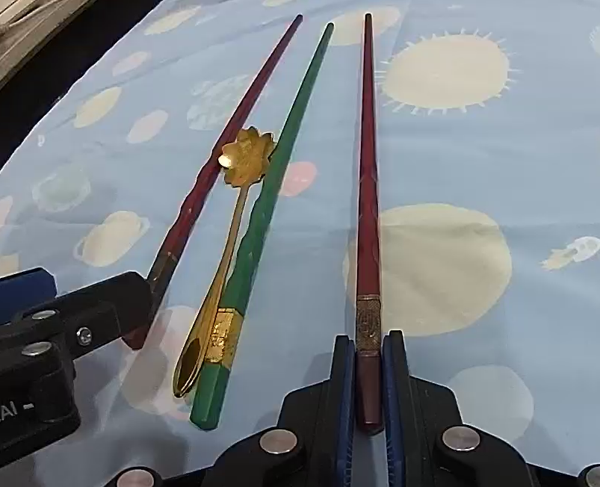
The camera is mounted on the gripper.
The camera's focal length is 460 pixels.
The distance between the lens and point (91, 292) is 0.134 m.
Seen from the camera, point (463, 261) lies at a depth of 0.137 m.
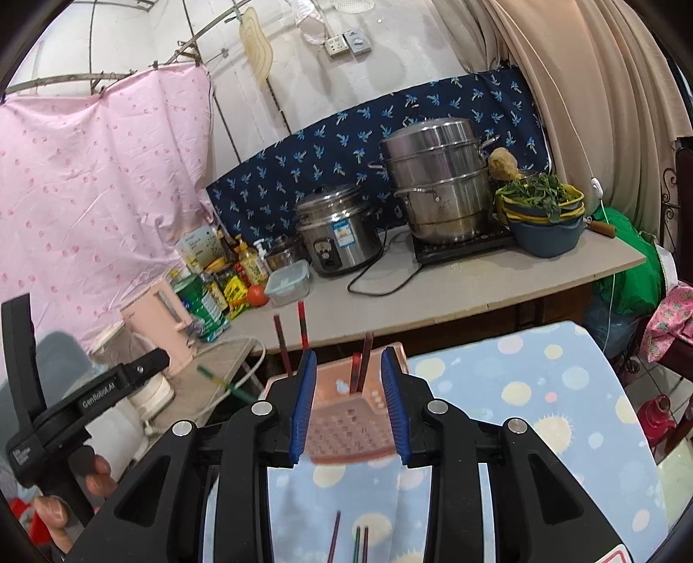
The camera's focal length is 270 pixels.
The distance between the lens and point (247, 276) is 1.017 m.
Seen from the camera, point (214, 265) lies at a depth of 1.028 m.
